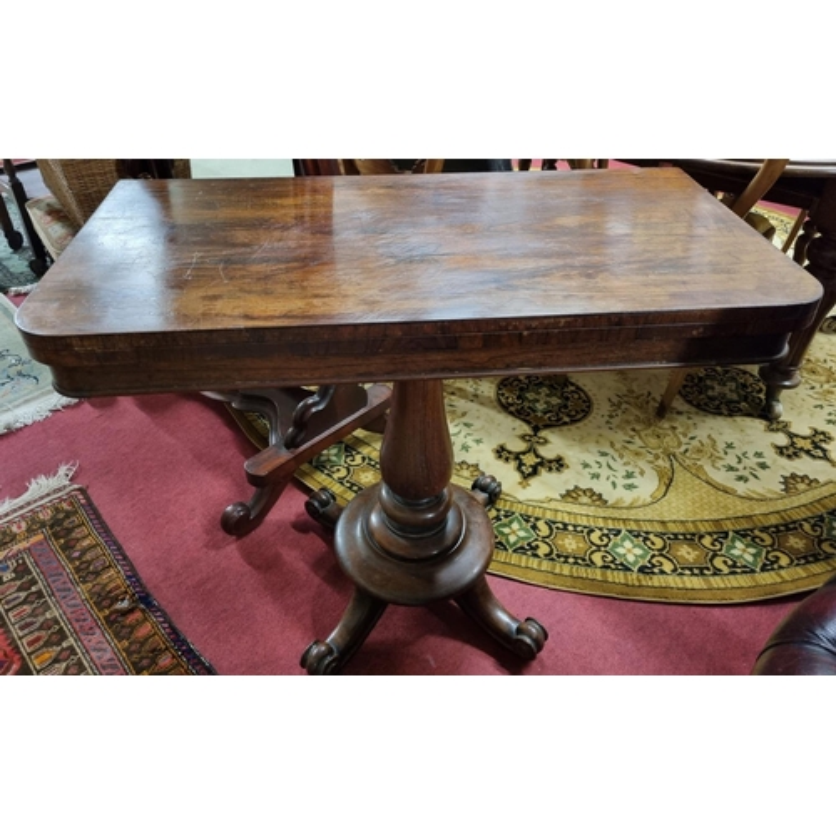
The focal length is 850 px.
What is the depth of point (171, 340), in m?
1.01
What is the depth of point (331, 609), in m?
1.58
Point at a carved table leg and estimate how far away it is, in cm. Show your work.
Location: (420, 535)
Endpoints: (417, 382), (417, 606)
Span in the image = 606 − 382 = 224 px
Real span ≈ 39.2 cm
Depth = focal length × real span ÷ span in the image = 850 × 39.2 ÷ 224 = 148.8 cm
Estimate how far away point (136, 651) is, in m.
1.51
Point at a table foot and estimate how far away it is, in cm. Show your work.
Location: (345, 636)
Endpoints: (311, 672), (377, 599)
Span in the image = √((377 − 311)² + (672 − 599)²) = 98 px
Real span ≈ 17.0 cm
Depth = focal length × real span ÷ span in the image = 850 × 17.0 ÷ 98 = 147.4 cm
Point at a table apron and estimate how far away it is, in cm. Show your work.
Location: (378, 367)
Endpoints: (57, 373), (786, 346)
Span in the image = √((786 − 57)² + (373 − 346)²) = 729 px
Real span ≈ 90.7 cm
Depth = focal length × real span ÷ span in the image = 850 × 90.7 ÷ 729 = 105.8 cm
